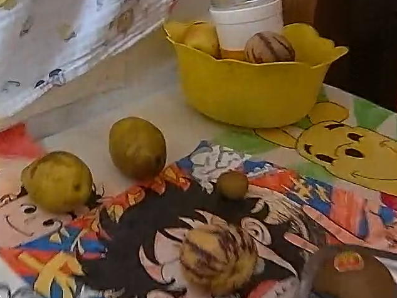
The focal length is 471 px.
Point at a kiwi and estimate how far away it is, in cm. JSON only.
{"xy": [356, 280], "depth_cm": 26.8}
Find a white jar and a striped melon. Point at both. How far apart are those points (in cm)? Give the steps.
White jar: at (246, 17), depth: about 47.5 cm
Striped melon: at (218, 257), depth: about 29.5 cm
Difference across the image: about 23.0 cm
Depth difference = 47.5 - 29.5 = 18.0 cm
Total distance = sqrt(difference across the image^2 + depth difference^2) = sqrt(23.0^2 + 18.0^2) = 29.2 cm
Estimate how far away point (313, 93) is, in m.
0.510
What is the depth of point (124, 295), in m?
0.317
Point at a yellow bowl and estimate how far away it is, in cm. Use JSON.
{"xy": [248, 87], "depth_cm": 48.2}
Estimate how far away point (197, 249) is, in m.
0.302
